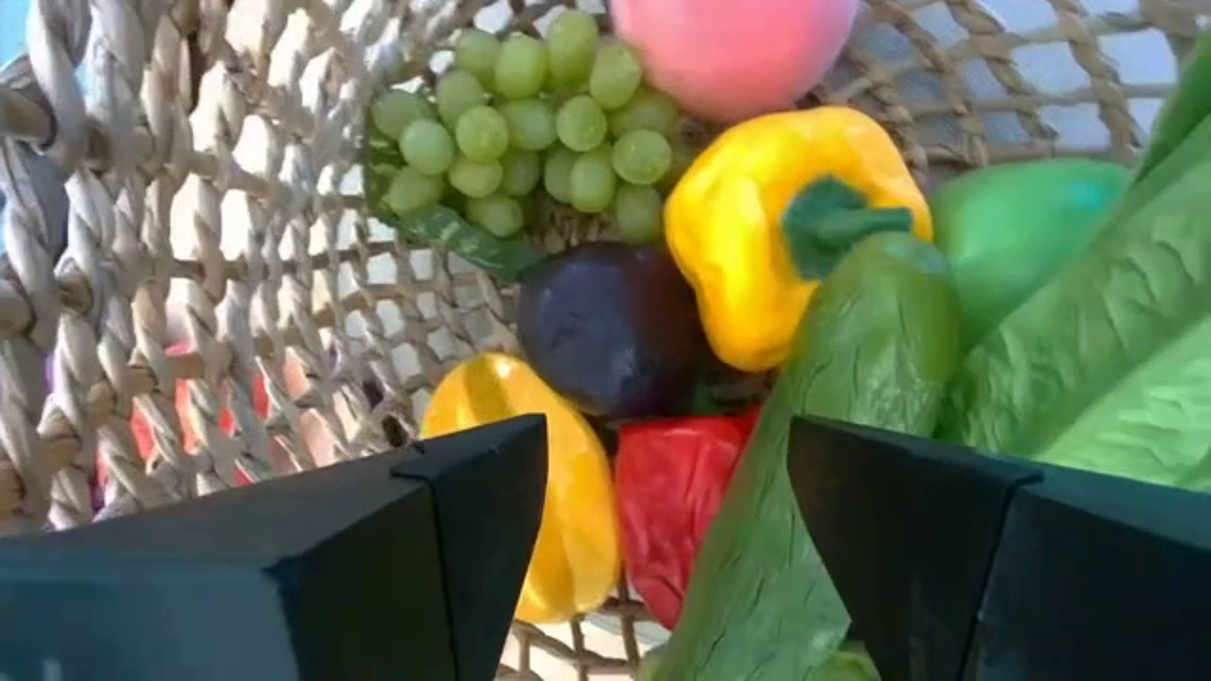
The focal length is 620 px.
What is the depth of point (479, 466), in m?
0.078
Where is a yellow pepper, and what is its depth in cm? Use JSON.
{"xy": [797, 186], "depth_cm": 16.9}
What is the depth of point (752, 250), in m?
0.170
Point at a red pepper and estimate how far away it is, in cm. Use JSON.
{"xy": [678, 453], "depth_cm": 17.5}
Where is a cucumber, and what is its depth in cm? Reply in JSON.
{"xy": [894, 366], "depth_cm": 13.9}
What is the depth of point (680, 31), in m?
0.176
